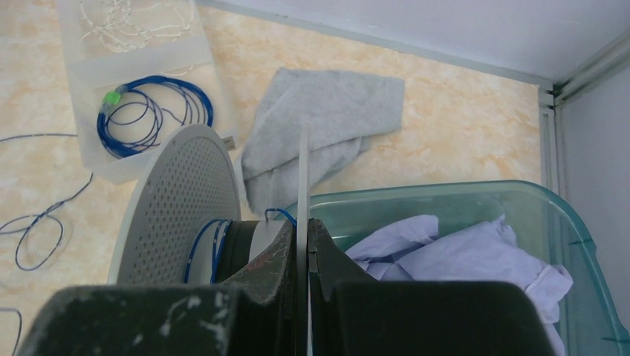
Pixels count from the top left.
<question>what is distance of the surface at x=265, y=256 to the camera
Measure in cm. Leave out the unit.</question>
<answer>9.7</answer>
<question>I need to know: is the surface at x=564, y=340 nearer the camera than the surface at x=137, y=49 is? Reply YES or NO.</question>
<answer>YES</answer>
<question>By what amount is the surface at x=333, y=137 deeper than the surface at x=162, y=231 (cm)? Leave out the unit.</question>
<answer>25.8</answer>
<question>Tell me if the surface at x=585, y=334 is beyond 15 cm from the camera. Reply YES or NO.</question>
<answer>YES</answer>
